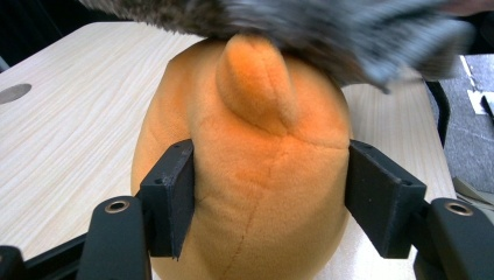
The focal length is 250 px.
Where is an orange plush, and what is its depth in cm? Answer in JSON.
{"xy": [251, 169], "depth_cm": 7.7}
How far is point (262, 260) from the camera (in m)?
0.079
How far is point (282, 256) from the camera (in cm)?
8.0
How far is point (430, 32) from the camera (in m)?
0.102
